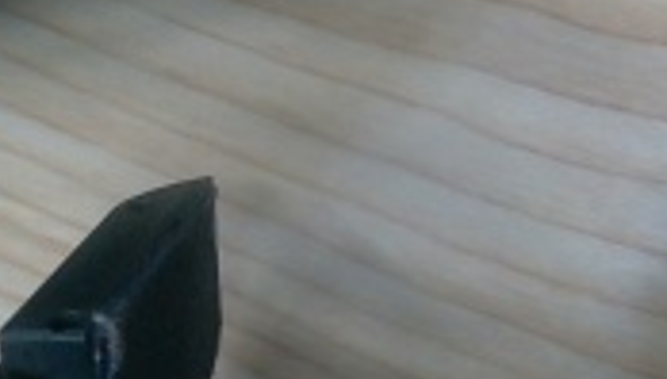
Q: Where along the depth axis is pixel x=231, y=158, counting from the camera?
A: 12.4 cm.
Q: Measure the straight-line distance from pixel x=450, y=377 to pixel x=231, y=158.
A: 4.5 cm.
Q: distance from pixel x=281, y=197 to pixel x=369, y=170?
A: 1.3 cm.
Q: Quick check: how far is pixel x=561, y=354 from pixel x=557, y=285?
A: 0.9 cm.
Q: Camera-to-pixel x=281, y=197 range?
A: 12.1 cm.
